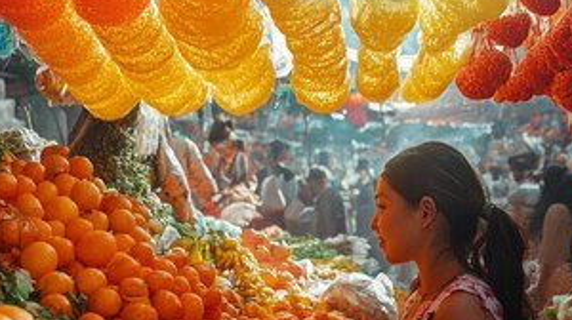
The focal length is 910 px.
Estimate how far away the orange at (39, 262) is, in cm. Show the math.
Opposite edges: (20, 260), (58, 260)
Actual size ≈ 12.7 cm
Size in pixels = 58 - 20 = 38 px
Depth = focal length * actual size / size in pixels = 910 * 12.7 / 38 = 304.1 cm
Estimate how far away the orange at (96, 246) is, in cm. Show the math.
Opposite edges: (74, 249), (117, 249)
Actual size ≈ 15.1 cm
Size in pixels = 117 - 74 = 43 px
Depth = focal length * actual size / size in pixels = 910 * 15.1 / 43 = 319.6 cm
